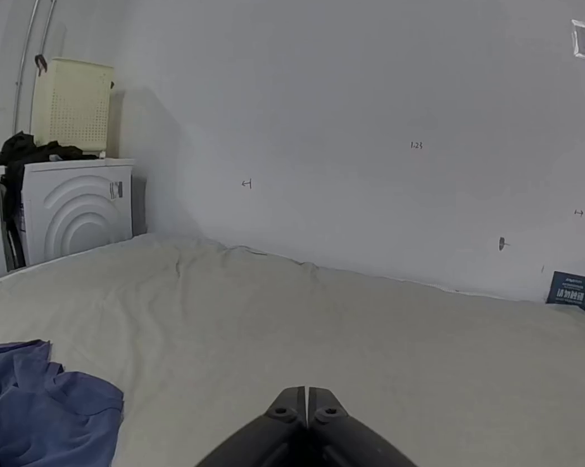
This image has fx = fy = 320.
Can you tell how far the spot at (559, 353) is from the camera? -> approximately 50.8 centimeters
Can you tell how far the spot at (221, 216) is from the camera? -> approximately 134.5 centimeters
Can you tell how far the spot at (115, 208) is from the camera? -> approximately 132.1 centimeters
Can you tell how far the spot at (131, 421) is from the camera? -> approximately 33.9 centimeters
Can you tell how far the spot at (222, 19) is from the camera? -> approximately 121.6 centimeters
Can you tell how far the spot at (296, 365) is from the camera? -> approximately 50.9 centimeters
